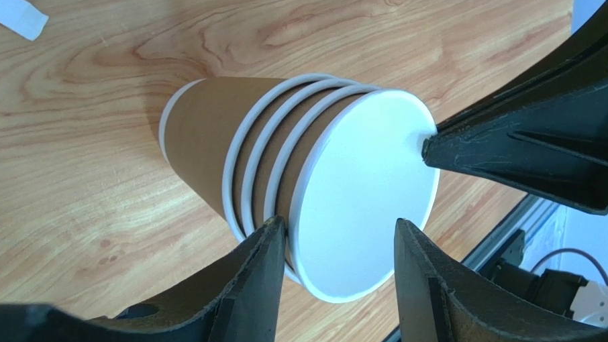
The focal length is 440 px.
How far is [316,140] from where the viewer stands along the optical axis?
0.513 feet

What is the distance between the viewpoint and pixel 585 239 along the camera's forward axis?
831 millimetres

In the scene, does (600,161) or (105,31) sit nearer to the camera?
(600,161)

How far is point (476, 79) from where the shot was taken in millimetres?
484

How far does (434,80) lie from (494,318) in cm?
39.8

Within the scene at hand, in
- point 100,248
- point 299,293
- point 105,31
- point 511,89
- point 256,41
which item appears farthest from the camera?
point 299,293

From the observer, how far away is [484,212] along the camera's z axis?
589 millimetres

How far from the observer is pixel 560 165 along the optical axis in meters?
0.182

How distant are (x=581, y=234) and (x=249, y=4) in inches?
33.42

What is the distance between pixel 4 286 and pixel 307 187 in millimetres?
181

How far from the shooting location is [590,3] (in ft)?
2.022

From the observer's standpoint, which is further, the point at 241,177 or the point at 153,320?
the point at 241,177

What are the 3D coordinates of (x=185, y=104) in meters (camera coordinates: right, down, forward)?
(-0.062, -0.035, 0.237)

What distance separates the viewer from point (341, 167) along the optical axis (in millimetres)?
167

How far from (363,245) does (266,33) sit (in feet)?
0.566

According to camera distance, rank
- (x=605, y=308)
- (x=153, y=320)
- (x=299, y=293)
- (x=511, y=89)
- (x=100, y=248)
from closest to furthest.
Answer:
1. (x=153, y=320)
2. (x=511, y=89)
3. (x=100, y=248)
4. (x=299, y=293)
5. (x=605, y=308)

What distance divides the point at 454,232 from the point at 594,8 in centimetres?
41.4

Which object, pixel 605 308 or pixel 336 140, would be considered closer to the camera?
pixel 336 140

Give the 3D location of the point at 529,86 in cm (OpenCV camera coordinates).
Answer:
(9.3, -3.5, 17.3)

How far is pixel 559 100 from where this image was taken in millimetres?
159

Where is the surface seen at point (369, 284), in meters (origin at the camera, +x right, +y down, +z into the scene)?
(0.028, 0.049, 0.184)

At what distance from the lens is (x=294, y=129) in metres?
0.161

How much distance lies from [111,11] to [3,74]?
0.190 ft
